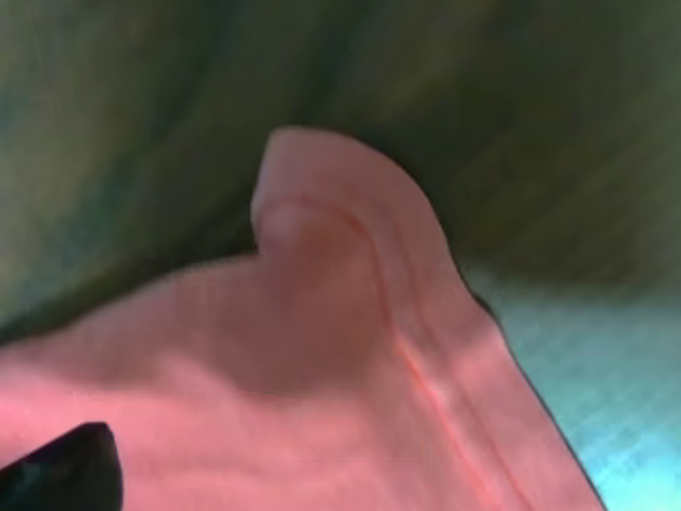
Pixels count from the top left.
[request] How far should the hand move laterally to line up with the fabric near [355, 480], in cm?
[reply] 1.5 centimetres left, roughly.
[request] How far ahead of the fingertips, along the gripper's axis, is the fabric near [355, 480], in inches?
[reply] Roughly 1.2 inches.
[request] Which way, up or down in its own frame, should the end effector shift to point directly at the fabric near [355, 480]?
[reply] The gripper should go down.
